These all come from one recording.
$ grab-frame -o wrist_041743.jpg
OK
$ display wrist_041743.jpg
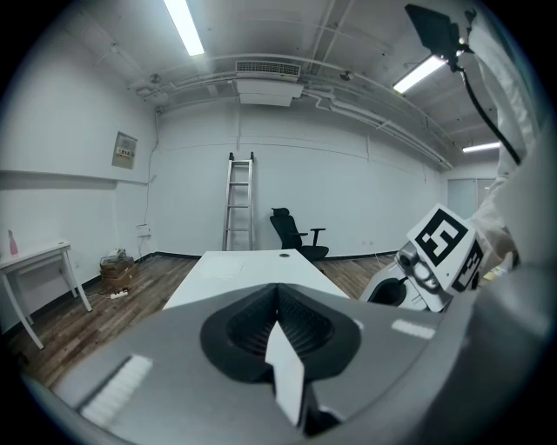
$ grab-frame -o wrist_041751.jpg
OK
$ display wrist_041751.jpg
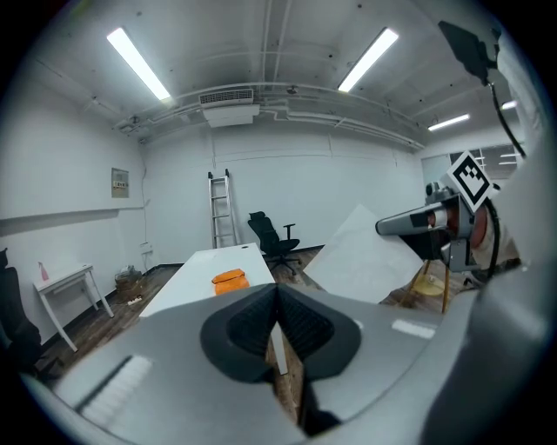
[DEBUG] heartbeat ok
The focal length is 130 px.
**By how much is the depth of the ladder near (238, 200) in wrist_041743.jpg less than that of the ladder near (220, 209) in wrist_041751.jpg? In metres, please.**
0.34m.

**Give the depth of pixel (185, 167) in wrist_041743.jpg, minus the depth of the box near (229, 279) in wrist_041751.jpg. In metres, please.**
1.35m.

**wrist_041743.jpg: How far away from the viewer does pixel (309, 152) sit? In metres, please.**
About 2.01m.

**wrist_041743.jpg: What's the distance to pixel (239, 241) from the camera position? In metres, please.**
About 2.09m.

